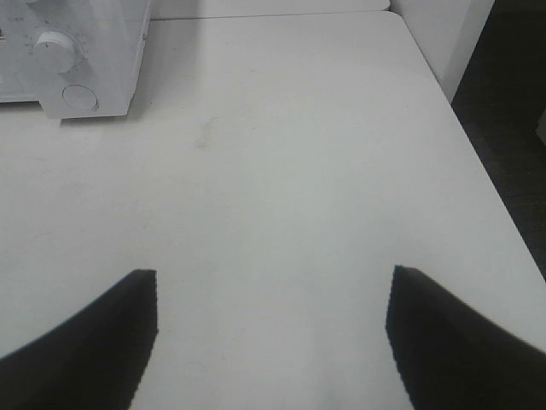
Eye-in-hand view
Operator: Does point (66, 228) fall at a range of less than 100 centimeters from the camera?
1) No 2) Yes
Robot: 2
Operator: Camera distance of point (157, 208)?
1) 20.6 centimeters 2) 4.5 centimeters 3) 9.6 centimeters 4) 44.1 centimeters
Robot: 4
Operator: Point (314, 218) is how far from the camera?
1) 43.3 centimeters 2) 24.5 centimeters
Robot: 1
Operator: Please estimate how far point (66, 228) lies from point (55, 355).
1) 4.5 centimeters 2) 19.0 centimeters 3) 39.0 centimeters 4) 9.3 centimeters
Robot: 3
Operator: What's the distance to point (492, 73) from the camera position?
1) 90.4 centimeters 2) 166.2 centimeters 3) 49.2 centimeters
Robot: 2
